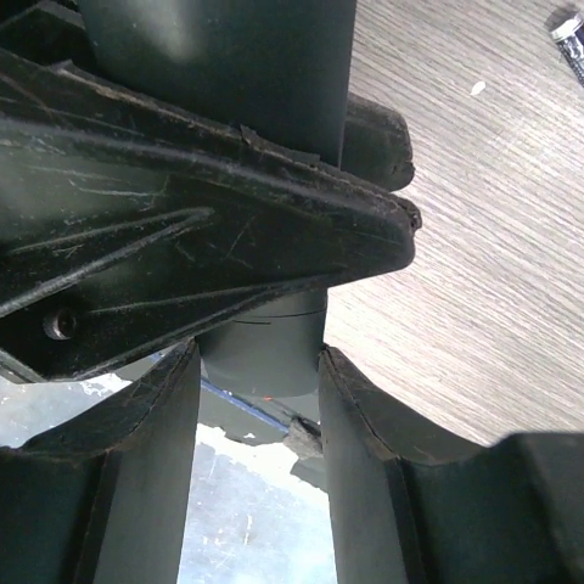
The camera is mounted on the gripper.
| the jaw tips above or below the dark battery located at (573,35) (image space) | Below |
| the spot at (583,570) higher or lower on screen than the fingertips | Lower |
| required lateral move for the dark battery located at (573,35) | Right |
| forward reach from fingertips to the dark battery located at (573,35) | 9.3 centimeters |
